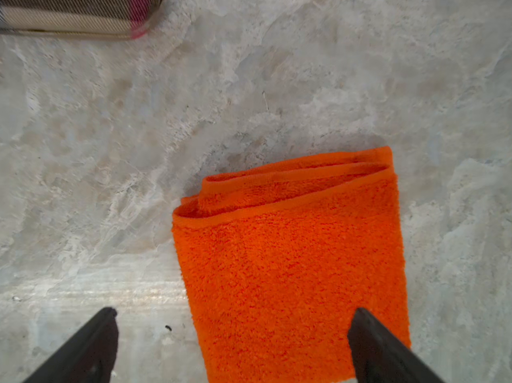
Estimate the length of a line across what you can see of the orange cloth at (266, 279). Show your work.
True size ≈ 13.4 cm
Endpoints: (187, 295), (402, 253)
Apparent size = √((402 − 187)² + (295 − 253)²) = 219 px
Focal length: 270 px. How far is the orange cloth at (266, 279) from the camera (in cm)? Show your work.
Distance from the camera = focal length × true size / apparent size = 270 × 13.4 / 219 = 16.5 cm
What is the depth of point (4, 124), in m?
0.162
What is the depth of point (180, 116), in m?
0.172
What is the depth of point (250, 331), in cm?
16.4
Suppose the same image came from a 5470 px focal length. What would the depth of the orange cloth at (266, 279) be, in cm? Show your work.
Distance from the camera = focal length × true size / apparent size = 5470 × 13.4 / 219 = 334.7 cm
